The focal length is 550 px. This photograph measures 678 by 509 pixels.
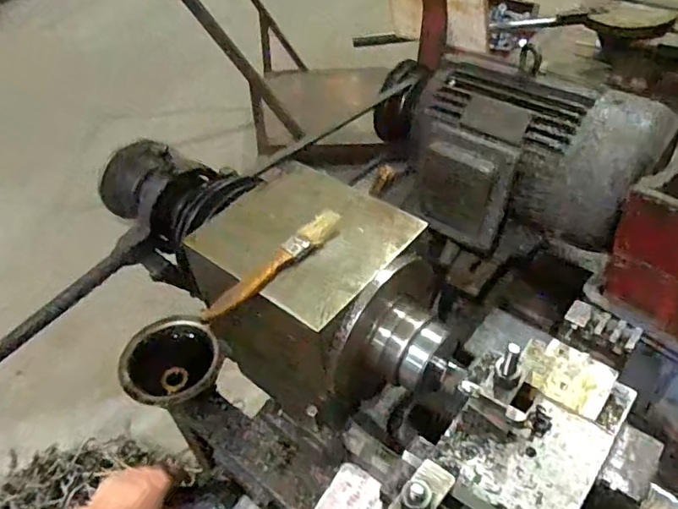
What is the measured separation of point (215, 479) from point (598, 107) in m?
0.645

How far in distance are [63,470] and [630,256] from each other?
1.299 m

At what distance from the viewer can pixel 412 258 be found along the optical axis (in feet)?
1.570

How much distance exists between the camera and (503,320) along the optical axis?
1111 millimetres

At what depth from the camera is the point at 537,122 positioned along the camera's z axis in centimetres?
63.3

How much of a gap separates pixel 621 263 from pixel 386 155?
37.3 cm

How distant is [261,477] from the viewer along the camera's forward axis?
67.0 cm

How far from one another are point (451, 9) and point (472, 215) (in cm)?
43.5

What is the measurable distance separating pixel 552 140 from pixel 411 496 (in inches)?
17.50

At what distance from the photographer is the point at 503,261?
74.6cm

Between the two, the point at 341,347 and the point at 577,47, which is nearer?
the point at 341,347

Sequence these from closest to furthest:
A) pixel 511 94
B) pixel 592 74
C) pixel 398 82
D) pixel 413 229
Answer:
pixel 413 229
pixel 511 94
pixel 398 82
pixel 592 74

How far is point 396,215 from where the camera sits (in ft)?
1.660

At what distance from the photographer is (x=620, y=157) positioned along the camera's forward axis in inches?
23.98

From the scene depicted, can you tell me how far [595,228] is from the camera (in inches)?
25.50

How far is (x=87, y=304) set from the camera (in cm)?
182.6

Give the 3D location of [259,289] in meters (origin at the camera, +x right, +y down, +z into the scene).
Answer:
(-0.066, 0.029, 0.458)

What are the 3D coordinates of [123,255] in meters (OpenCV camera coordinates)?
(-0.244, 0.001, 0.615)

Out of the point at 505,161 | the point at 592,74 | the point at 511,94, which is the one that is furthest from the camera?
the point at 592,74

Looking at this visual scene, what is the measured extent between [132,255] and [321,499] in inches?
13.83

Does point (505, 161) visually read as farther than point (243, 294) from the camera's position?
Yes

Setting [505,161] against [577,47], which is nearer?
[505,161]

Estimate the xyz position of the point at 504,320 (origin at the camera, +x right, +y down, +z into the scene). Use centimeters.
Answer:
(33.6, 13.3, 110.9)
